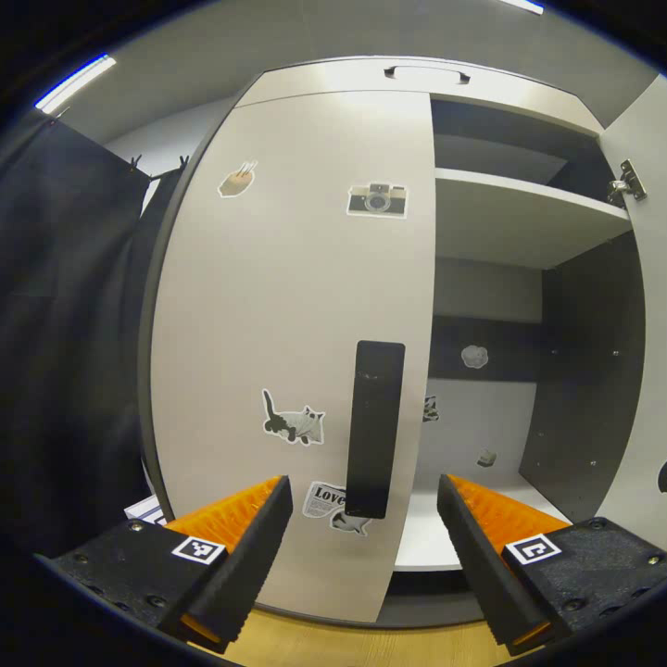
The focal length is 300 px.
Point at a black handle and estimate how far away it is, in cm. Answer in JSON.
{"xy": [380, 355], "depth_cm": 19.2}
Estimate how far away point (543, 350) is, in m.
0.467
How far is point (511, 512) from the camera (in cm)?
9.4
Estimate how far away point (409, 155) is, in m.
0.221
